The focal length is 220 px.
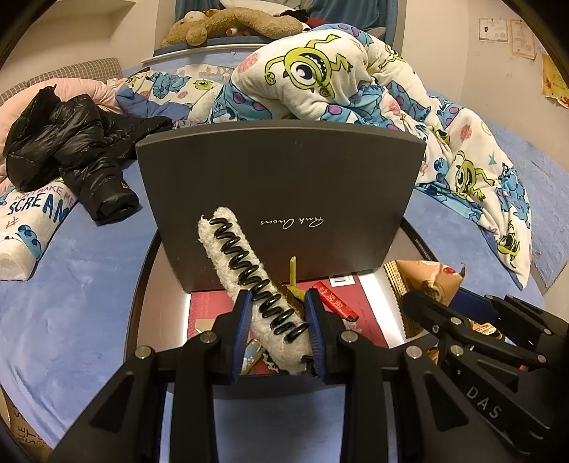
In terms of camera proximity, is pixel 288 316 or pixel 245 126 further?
pixel 245 126

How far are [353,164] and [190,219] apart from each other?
0.178 m

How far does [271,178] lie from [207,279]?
16.1cm

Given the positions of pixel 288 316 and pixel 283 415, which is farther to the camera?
pixel 283 415

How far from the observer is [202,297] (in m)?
0.290

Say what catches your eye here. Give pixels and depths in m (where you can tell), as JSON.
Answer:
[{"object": "pillow", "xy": [31, 220]}, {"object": "monster-print duvet", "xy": [338, 78], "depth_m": 0.452}, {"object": "open grey box", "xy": [277, 192], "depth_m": 0.213}, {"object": "black spiral cord", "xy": [245, 281]}, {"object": "black jacket", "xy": [78, 142]}]

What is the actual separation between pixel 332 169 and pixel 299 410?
264 millimetres

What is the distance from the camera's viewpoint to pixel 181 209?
0.680 ft

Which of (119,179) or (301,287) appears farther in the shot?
(119,179)

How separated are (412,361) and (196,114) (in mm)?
1184

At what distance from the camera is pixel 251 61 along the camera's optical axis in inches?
17.39

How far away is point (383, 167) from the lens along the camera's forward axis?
0.688ft

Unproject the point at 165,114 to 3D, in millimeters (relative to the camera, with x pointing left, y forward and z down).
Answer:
(590, 893, -642)

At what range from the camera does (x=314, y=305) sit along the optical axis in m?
0.100

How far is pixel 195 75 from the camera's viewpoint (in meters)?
0.958

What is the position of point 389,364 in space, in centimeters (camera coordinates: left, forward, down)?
(-4.1, 6.3, 4.7)

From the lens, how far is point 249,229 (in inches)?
9.33

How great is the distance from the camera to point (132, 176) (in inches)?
21.94
